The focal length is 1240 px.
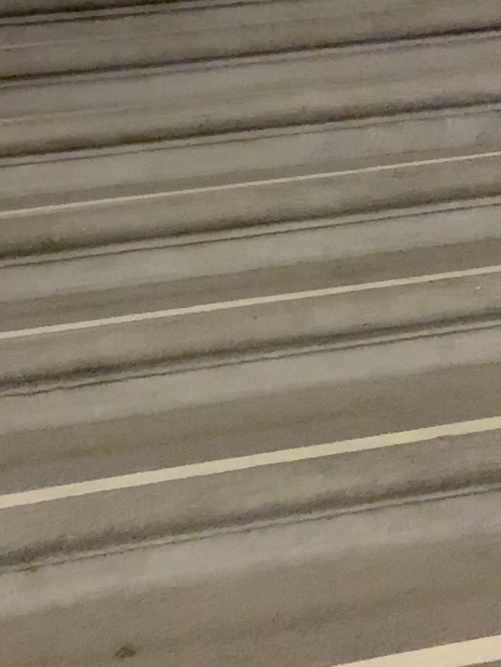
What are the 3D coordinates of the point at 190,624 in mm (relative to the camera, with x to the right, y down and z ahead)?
(-72, 352, 1529)

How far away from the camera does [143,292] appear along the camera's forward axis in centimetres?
206

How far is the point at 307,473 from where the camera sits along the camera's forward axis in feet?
5.42

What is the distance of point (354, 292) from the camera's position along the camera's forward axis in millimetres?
1997

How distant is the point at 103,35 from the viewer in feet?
9.14

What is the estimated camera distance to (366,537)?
168 cm

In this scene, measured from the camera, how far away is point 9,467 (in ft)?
5.68

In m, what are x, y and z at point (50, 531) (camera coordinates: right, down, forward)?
(-0.26, 0.26, 1.63)

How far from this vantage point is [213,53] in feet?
8.88

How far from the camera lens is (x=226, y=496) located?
64.4 inches

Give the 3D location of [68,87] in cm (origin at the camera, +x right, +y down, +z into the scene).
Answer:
(-38, -51, 256)

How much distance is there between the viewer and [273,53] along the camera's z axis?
107 inches
